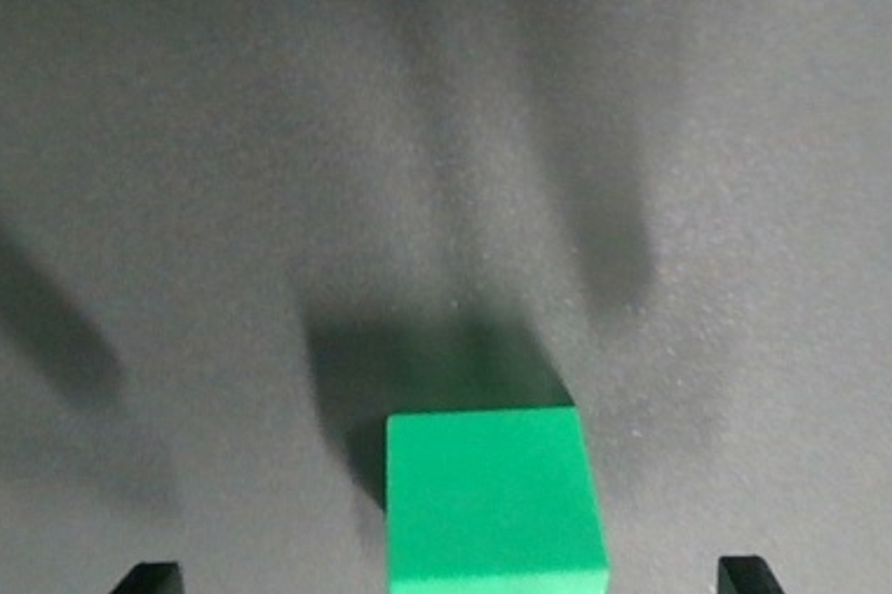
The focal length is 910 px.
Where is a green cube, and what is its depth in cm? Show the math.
Location: (489, 548)
Opposite edges: (388, 554), (603, 542)
Size in pixels = √((603 - 388)² + (554 - 542)²) = 215 px
Real size ≈ 3.4 cm
Depth = focal length × real size / size in pixels = 910 × 3.4 / 215 = 14.4 cm
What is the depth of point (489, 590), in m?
0.14
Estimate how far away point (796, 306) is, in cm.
15.5
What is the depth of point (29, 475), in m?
0.16
